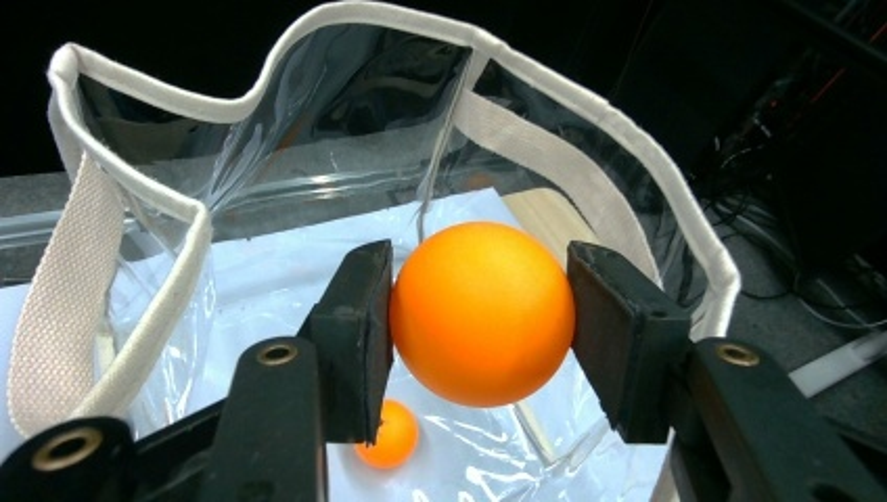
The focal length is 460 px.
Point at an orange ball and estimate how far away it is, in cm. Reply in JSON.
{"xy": [385, 454], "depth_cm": 26.8}
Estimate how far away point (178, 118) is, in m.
0.196
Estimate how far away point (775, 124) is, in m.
1.534
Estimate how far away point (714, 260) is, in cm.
16.4
